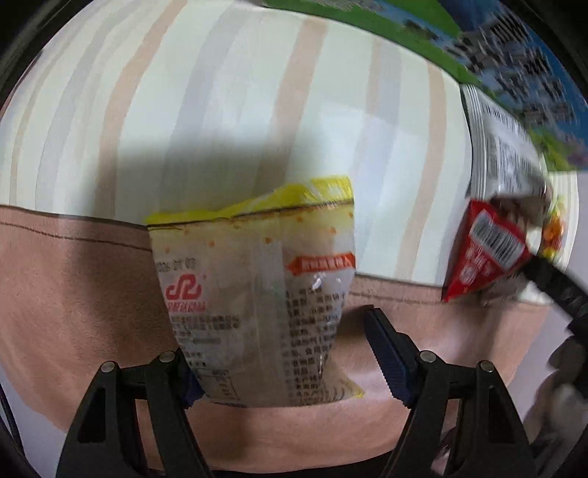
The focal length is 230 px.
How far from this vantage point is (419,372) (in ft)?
0.208

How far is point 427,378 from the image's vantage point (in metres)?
0.056

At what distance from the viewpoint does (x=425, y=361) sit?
65 millimetres

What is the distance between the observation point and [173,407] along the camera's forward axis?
0.159 feet

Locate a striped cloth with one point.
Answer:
(221,92)

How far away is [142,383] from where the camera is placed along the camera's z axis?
57 millimetres
